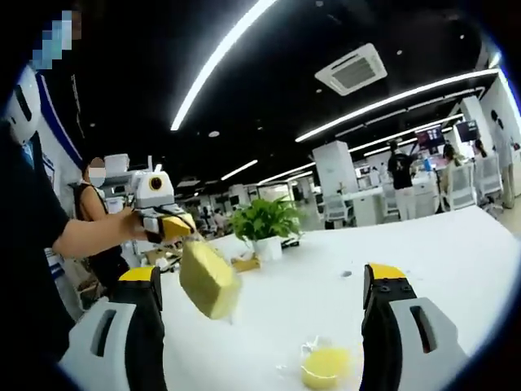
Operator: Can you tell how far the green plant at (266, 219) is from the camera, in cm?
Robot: 80.6 centimetres
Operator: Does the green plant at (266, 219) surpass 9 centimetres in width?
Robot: yes
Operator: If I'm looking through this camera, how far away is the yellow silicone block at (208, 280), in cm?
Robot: 16.1 centimetres
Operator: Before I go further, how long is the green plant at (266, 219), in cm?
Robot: 35.6 centimetres
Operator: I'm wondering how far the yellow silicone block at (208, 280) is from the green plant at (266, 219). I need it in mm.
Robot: 650 millimetres
